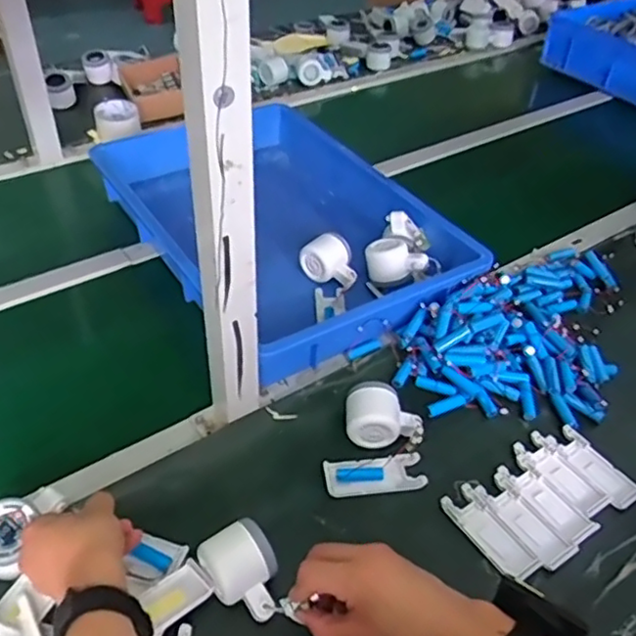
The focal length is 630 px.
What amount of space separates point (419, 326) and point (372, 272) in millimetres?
125

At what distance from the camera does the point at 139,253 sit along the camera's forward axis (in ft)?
3.160

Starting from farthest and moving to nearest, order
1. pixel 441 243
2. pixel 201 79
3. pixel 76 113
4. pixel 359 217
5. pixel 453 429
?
pixel 76 113, pixel 359 217, pixel 441 243, pixel 453 429, pixel 201 79

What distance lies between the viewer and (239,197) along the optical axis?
0.525 meters

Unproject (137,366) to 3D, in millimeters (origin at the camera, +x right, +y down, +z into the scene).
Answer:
(-253, 68, 880)

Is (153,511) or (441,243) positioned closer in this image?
(153,511)

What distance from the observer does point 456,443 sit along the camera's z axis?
2.340 ft

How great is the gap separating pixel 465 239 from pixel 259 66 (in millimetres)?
885

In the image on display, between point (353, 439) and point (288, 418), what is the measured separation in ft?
0.264

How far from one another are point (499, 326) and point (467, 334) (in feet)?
0.178

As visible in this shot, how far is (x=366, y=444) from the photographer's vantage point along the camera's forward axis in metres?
0.698

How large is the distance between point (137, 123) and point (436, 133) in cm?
88.0

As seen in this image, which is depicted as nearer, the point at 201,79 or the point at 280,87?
the point at 201,79

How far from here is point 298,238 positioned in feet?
3.356

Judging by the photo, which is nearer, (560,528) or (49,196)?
(560,528)

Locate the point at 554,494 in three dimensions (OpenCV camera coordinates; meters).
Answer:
(0.253, 0.189, 0.671)

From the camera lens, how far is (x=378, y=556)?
19.48 inches

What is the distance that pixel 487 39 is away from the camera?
1755 mm

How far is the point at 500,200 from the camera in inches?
68.66

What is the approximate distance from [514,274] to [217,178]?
545mm

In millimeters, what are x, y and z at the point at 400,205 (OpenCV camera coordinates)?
(129, -175, 979)

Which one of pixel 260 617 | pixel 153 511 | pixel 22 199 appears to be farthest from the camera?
pixel 22 199

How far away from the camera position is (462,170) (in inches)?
68.47
